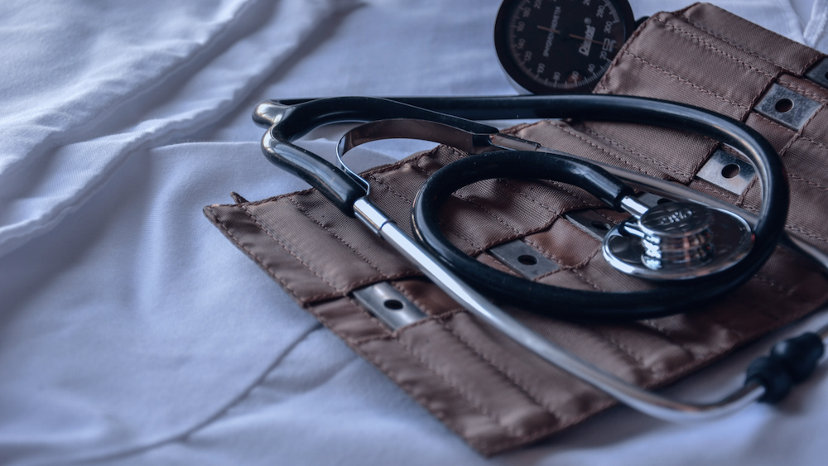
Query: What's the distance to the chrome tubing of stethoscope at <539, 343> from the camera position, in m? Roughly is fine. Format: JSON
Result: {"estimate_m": 0.28}
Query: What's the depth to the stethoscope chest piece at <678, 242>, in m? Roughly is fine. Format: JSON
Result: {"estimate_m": 0.30}
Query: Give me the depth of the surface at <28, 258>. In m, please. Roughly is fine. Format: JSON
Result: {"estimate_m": 0.34}
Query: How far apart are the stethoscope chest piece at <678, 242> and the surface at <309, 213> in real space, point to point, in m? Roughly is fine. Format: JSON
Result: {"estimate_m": 0.13}
